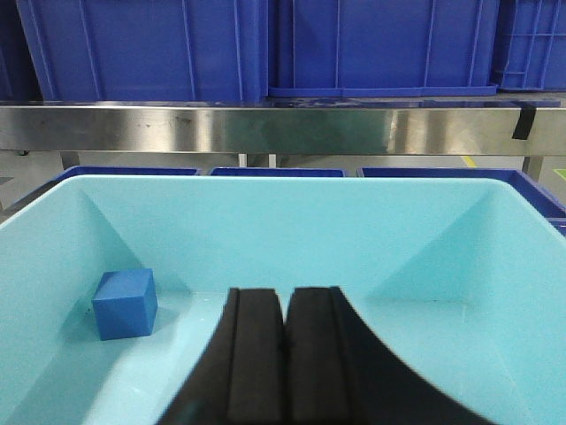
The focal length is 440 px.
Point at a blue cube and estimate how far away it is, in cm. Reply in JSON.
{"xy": [124, 304], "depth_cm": 30.2}
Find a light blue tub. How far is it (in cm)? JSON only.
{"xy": [266, 212], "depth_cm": 33.1}
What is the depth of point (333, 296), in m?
0.100
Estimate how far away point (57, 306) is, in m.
0.303
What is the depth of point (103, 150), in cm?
56.2
